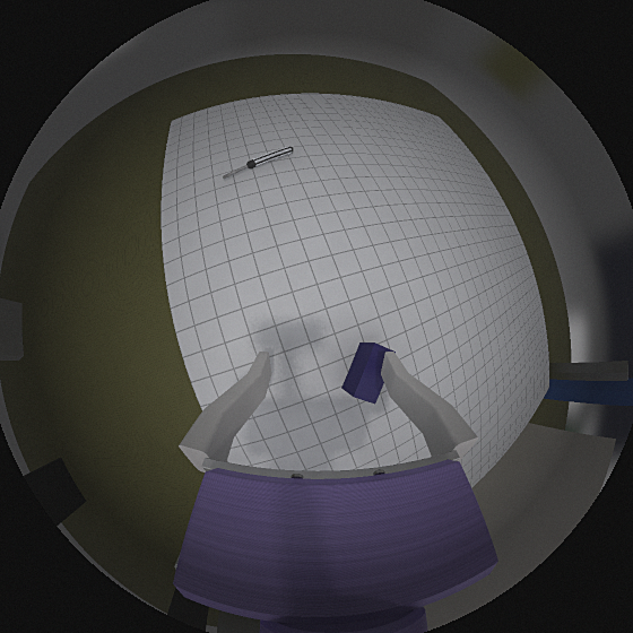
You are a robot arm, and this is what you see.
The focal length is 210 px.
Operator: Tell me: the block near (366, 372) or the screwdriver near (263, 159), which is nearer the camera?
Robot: the block
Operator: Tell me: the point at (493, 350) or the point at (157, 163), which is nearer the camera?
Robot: the point at (493, 350)
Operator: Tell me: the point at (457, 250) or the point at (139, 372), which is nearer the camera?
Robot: the point at (457, 250)
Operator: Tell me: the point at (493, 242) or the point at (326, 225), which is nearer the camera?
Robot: the point at (326, 225)
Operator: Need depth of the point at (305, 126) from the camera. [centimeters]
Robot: about 24.4 centimeters
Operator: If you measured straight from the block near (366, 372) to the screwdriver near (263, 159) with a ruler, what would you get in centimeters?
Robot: about 28.0 centimeters
